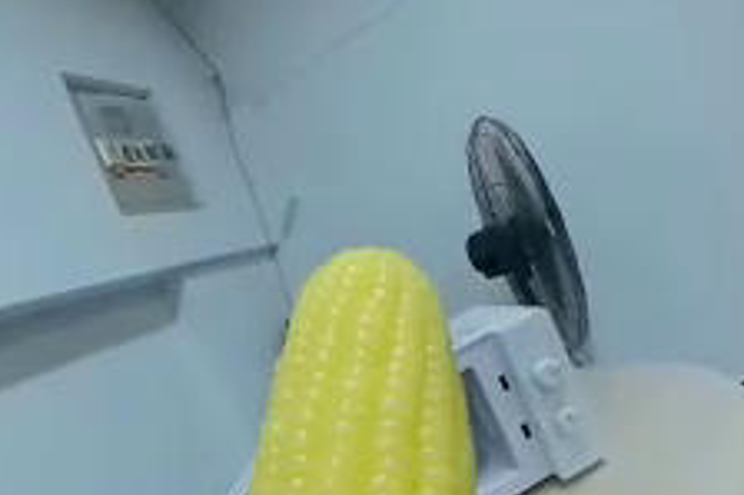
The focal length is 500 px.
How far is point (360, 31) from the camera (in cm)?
197.4
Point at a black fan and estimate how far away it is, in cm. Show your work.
Location: (526, 247)
Edge pixels: (473, 261), (563, 226)
Size in the image = √((563 - 473)² + (261 - 226)²) = 97 px
Real size ≈ 30.1 cm
Distance = focal length × real size / size in the image = 500 × 30.1 / 97 = 155.2 cm
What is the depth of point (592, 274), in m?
1.907
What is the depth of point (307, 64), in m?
2.083
